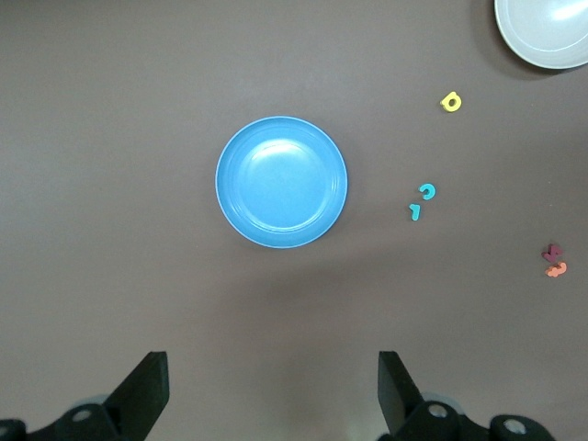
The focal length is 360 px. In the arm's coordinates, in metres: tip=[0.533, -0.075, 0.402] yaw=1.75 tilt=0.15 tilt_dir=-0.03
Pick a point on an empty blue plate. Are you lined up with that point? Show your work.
Empty blue plate: at (281, 181)
Spot straight below the gripper: (298, 204)
Error right in the image ≈ -0.024 m
Error up in the image ≈ 0.036 m
Image right, in the arm's axes = (cos(yaw), sin(yaw)) = (cos(1.75), sin(1.75)) = (-0.178, 0.984)
Image up, in the arm's axes = (-sin(yaw), cos(yaw)) = (-0.984, -0.178)
Move = error right × image right + error up × image up = -0.024 × (-0.178, 0.984) + 0.036 × (-0.984, -0.178) = (-0.031, -0.030) m
Target = tip + move = (0.533, -0.075) + (-0.031, -0.030) = (0.502, -0.105) m
Length of the move = √((-0.031)² + (-0.030)²) = 0.043 m
Lined up (within 0.02 m)? 0.043 ≥ 0.02, so no
